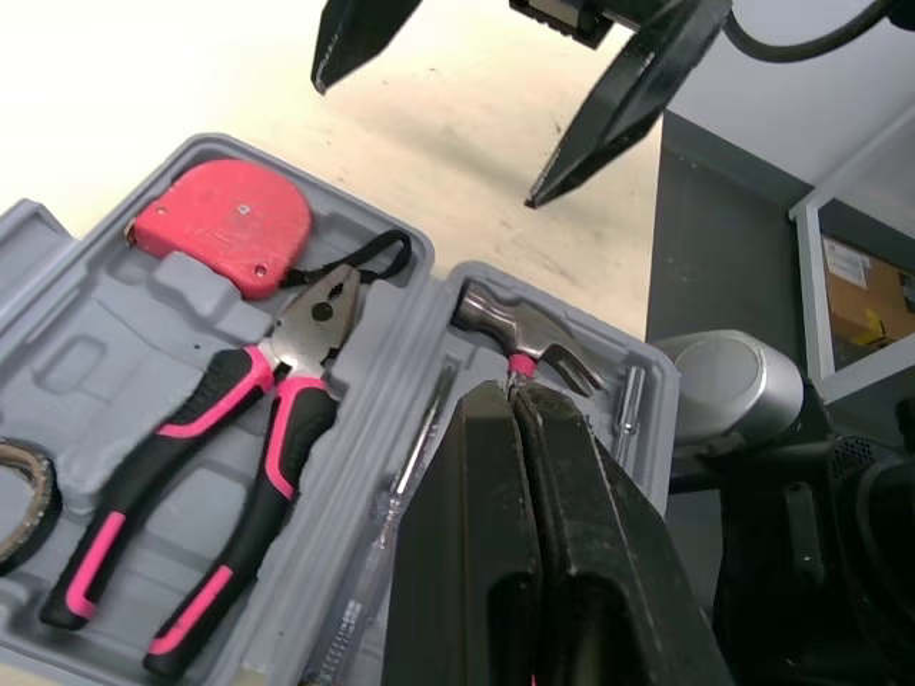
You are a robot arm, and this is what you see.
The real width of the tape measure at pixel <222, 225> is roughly 5.7cm.
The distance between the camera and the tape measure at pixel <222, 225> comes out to 22.0cm.
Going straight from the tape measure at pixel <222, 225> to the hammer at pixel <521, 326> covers 12.9cm.
